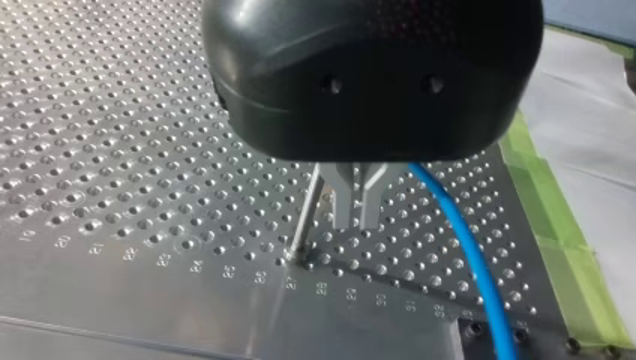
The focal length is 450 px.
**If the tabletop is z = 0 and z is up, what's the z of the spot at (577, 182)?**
Its height is 0.0 cm.

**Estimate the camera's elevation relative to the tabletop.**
It's 24.1 cm up.

